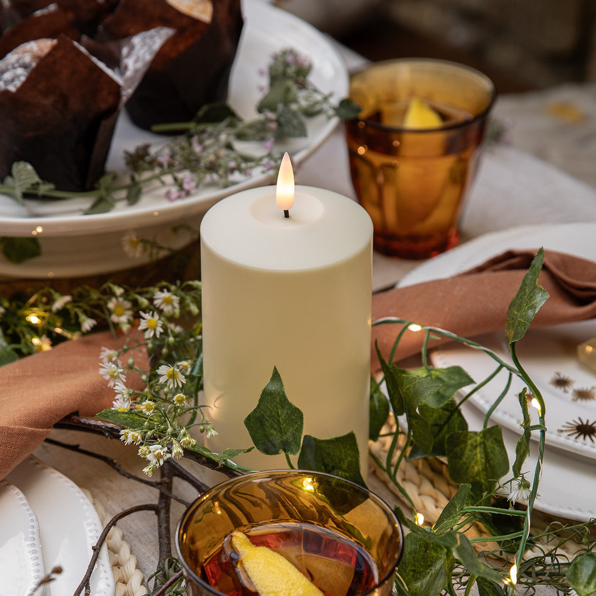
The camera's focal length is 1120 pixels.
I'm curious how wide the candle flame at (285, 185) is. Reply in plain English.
Measured across, the candle flame at (285, 185) comes to 0.3in.
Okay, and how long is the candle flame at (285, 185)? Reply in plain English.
Physically, the candle flame at (285, 185) is about 1.0in in length.
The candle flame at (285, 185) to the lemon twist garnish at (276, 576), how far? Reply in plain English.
The direct distance between the candle flame at (285, 185) and the lemon twist garnish at (276, 576) works out to 6.7in.
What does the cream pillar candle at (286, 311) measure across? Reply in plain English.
The estimated width of the cream pillar candle at (286, 311) is 3.0in.
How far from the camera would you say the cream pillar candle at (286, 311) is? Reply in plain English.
The camera is separated from the cream pillar candle at (286, 311) by 19.5in.
